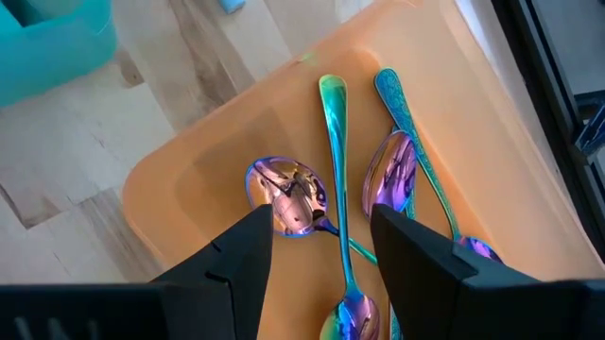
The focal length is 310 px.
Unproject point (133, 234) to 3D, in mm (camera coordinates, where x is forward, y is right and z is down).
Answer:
(172, -94, 37)

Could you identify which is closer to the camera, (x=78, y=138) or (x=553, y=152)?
(x=78, y=138)

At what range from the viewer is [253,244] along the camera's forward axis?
0.074m

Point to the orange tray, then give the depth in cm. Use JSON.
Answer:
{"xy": [190, 161], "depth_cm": 18.3}

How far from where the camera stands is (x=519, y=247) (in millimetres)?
261

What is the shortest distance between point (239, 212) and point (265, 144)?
0.151ft

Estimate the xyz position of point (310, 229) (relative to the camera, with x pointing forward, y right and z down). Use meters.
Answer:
(0.176, 0.005, 0.034)

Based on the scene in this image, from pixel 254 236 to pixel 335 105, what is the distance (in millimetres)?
141

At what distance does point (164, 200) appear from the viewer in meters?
0.178

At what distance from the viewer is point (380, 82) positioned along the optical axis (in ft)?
0.708

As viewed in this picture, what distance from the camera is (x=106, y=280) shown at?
16.8 centimetres

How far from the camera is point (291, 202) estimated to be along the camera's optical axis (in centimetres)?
16.7

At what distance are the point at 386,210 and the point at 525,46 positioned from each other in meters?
0.255

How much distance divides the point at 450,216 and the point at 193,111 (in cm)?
20.1

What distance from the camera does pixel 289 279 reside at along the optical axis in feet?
0.656

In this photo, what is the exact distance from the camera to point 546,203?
0.272m

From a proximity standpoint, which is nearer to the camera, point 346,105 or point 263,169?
point 263,169

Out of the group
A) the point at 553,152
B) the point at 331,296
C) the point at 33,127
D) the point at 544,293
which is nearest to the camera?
the point at 544,293
